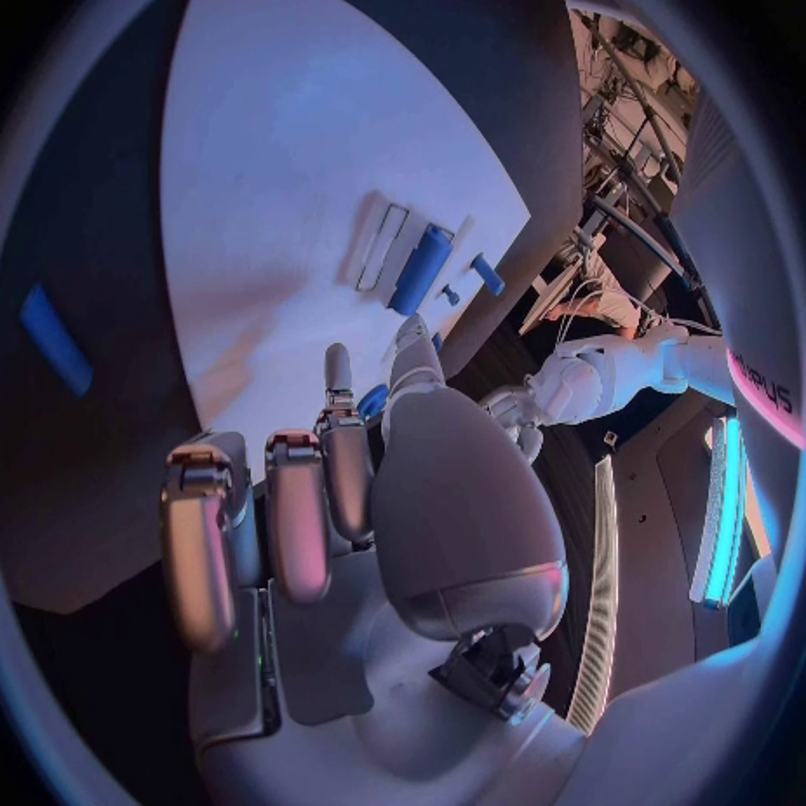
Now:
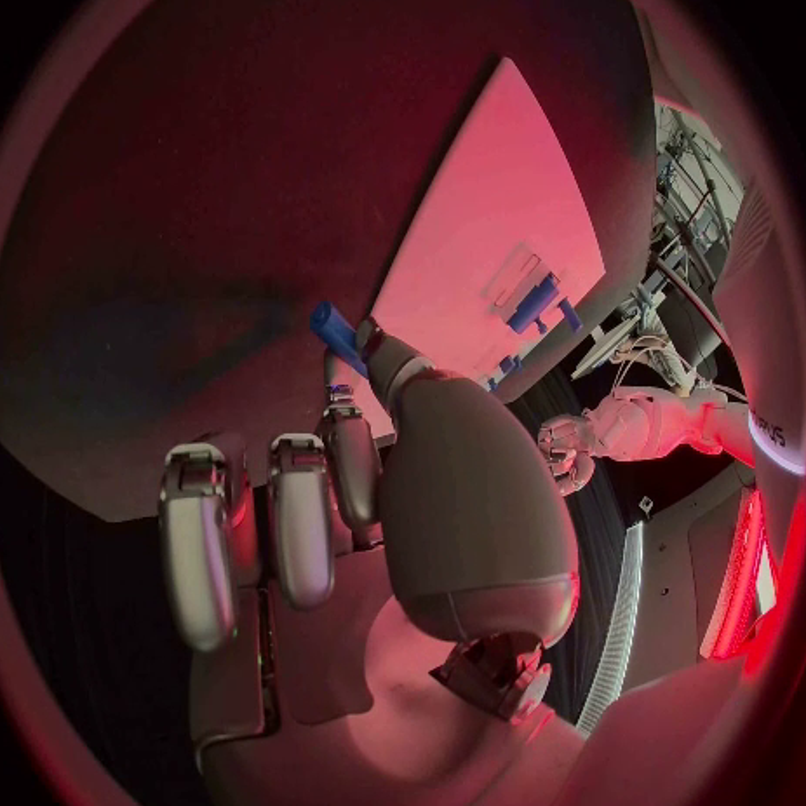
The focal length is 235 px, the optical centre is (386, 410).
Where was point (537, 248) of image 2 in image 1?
[407, 198]
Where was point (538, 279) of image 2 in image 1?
[415, 240]
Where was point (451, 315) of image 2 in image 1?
[304, 321]
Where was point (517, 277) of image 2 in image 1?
[381, 246]
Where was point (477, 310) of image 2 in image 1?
[344, 302]
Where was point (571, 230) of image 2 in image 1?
[461, 165]
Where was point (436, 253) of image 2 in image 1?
[226, 262]
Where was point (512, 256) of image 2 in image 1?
[367, 220]
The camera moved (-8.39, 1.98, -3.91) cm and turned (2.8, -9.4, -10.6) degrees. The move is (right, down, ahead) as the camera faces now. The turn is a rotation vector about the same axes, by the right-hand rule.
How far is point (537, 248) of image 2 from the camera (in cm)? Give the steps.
In image 1: (407, 198)
Lens distortion: too large to triangulate
Depth by eye ≈ 17.2 cm
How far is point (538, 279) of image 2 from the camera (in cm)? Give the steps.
In image 1: (415, 240)
Lens distortion: too large to triangulate
Depth by eye ≈ 18.2 cm
